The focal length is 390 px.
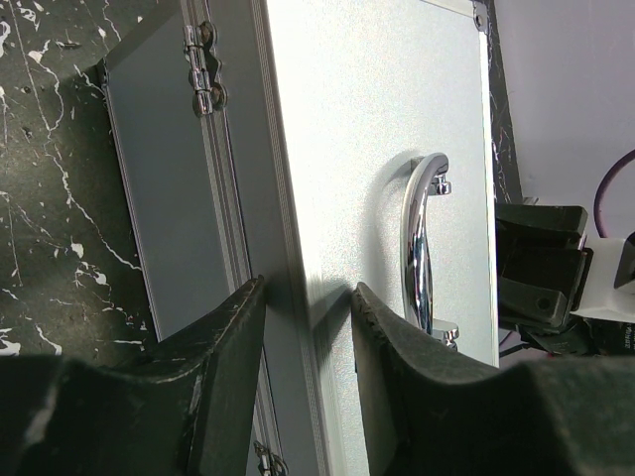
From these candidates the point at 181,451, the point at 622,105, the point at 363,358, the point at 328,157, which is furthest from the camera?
the point at 622,105

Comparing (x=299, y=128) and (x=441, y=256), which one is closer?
(x=299, y=128)

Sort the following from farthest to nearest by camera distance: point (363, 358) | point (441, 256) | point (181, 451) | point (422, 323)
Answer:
1. point (441, 256)
2. point (422, 323)
3. point (363, 358)
4. point (181, 451)

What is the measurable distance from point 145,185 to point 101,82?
70 mm

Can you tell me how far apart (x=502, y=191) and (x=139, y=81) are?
626mm

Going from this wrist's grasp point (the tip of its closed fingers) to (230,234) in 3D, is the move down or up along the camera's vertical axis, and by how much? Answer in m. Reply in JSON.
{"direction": "up", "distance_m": 0.021}

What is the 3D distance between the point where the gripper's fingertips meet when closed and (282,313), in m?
0.01

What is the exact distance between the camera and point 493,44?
1.931 ft

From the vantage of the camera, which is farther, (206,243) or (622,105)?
(622,105)

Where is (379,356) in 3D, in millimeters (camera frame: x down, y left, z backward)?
(25, -15, -83)

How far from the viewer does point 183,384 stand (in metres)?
0.06

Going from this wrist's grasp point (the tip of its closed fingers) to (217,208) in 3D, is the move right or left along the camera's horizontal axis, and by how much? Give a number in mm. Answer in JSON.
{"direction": "left", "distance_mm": 35}

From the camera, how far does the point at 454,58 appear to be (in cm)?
19.4

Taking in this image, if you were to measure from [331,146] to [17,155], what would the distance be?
0.17 meters

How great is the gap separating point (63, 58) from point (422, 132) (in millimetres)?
199

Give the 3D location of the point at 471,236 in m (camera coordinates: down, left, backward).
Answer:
(-0.002, -0.090, -0.216)

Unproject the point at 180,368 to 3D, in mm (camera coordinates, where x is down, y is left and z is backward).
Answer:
(23, 23, -69)

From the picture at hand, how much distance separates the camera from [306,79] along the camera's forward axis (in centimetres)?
12.7

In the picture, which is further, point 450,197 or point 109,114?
point 109,114

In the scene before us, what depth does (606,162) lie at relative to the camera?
0.64m

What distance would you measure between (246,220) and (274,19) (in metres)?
0.07

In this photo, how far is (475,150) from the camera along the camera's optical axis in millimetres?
214

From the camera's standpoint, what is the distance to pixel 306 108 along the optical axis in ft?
0.42

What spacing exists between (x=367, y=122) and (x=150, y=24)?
0.10m

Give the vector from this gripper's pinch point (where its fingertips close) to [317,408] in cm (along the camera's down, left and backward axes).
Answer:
(4.2, -0.5, 0.8)

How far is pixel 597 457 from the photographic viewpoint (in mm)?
29

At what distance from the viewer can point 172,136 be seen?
6.81 inches
